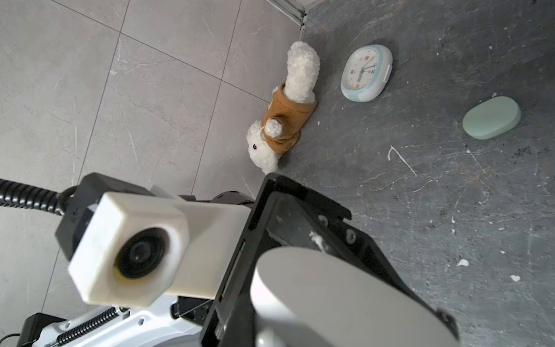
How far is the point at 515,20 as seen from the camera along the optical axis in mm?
361

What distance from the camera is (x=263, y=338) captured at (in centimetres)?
7.4

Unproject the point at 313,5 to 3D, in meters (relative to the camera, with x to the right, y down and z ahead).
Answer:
(0.102, -0.459, 0.751)

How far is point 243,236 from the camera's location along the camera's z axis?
0.149 metres

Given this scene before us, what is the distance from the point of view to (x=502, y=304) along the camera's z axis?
32.6 cm

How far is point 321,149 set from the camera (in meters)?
0.611

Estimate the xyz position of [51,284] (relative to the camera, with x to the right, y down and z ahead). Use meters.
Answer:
(-0.474, 0.217, 0.564)

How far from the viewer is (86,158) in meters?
0.573

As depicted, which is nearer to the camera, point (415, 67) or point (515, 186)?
point (515, 186)

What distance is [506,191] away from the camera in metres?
0.340

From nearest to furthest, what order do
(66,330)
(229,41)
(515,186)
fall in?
(66,330) < (515,186) < (229,41)

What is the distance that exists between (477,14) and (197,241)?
0.507 meters

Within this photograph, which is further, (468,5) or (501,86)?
(468,5)

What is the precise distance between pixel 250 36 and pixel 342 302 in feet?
2.617

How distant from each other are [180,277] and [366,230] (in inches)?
16.21

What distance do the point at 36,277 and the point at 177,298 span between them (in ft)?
1.651

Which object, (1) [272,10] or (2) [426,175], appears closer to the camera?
(2) [426,175]

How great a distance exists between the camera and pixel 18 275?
0.532 meters

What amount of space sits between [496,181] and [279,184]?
344 millimetres

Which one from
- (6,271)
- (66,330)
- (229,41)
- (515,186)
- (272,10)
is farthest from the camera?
(272,10)

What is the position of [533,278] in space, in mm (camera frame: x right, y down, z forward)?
(284, 108, 309)

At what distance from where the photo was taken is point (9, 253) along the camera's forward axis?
20.46 inches
